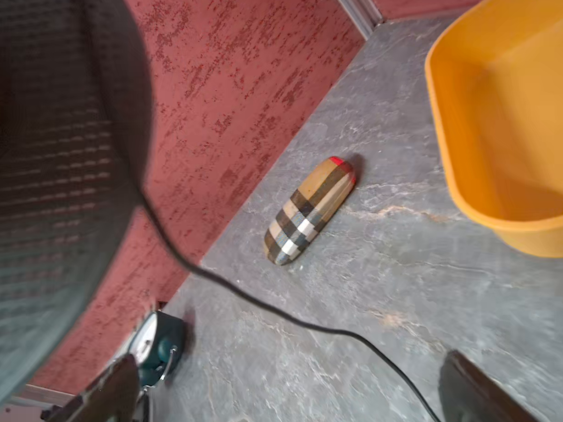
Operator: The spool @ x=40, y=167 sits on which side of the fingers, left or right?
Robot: Left.
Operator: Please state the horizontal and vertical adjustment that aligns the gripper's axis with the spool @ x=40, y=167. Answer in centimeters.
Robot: Left 7.5 cm; up 5.2 cm.
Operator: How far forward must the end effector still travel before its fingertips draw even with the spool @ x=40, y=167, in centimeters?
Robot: 2.9 cm.
